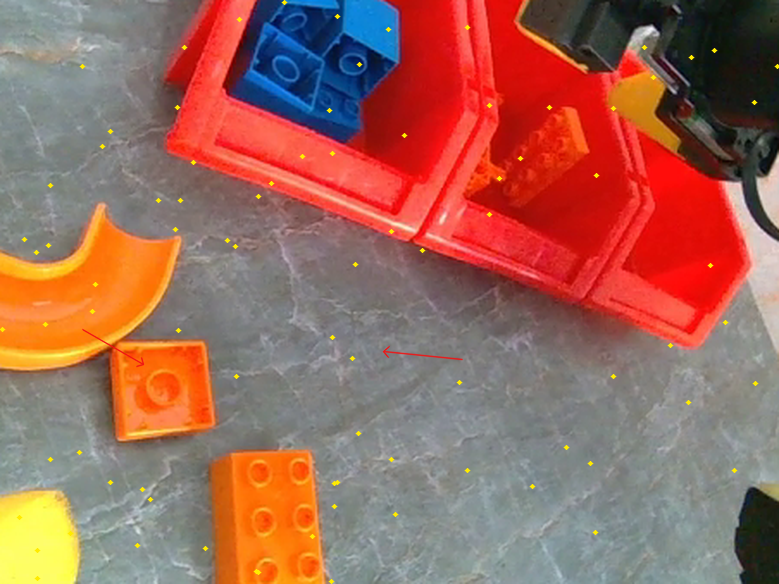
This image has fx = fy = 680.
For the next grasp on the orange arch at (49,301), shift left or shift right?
Left.
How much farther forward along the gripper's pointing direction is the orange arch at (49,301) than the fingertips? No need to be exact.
124 millimetres.
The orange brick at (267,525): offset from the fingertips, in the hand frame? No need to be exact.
Left by 45 millimetres, then down by 104 millimetres, then forward by 98 millimetres.
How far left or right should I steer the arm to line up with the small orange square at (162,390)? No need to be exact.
Left by 84 millimetres.
